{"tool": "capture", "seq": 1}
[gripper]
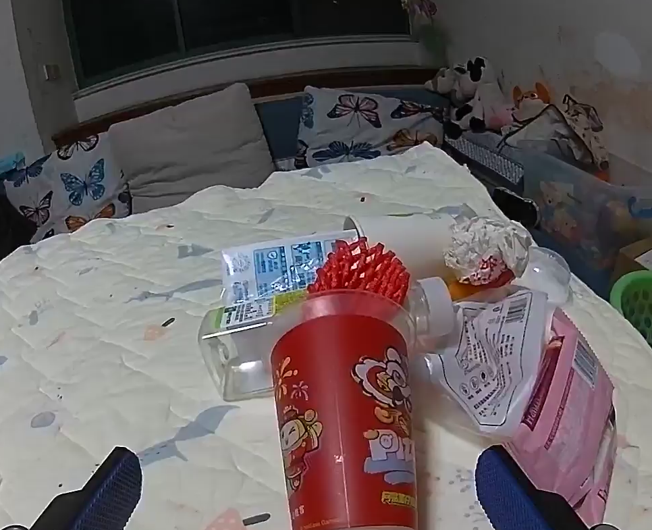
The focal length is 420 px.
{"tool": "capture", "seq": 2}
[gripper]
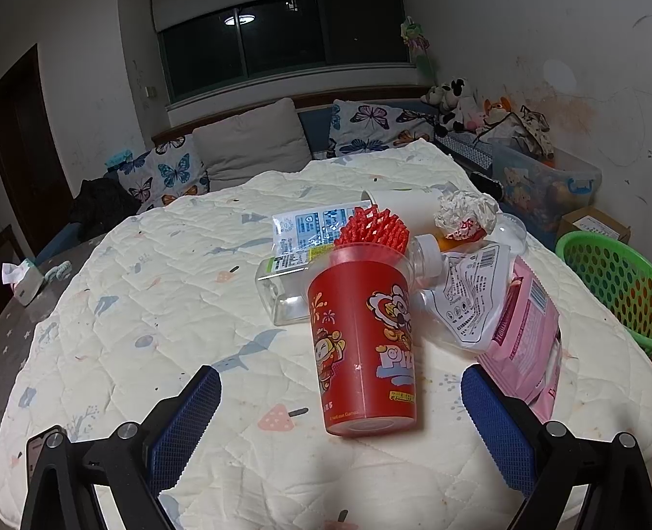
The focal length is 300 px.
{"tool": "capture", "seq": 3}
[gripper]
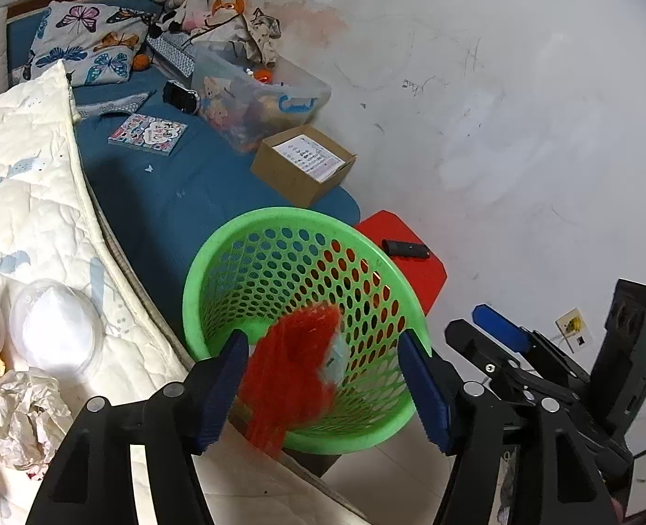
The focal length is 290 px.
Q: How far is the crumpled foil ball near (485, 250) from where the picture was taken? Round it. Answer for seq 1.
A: Approximately 28 cm
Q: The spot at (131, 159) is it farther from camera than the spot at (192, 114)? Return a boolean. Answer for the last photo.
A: False
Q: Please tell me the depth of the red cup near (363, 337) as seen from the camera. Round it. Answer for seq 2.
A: Approximately 17 cm
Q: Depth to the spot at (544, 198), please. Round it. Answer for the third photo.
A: Approximately 59 cm
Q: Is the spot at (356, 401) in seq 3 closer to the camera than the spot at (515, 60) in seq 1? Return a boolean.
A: True
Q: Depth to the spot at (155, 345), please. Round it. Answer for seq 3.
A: Approximately 15 cm
